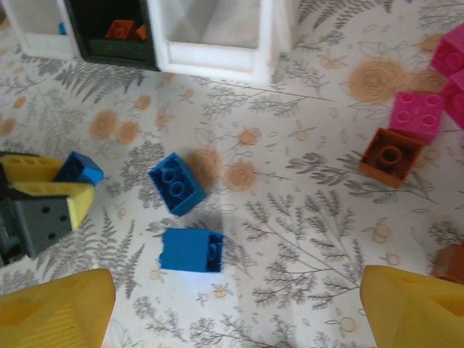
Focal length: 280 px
- After a pan to centre the brown lego at pixel <387, 161> that stops halfway, on which side of centre does the brown lego at pixel <387, 161> remain, right or left?
a. right
b. left
- a. right
- When laying out callouts, which side of the brown lego at pixel <387, 161>, left or right, is nearer the gripper?
a. left
b. right
- a. left
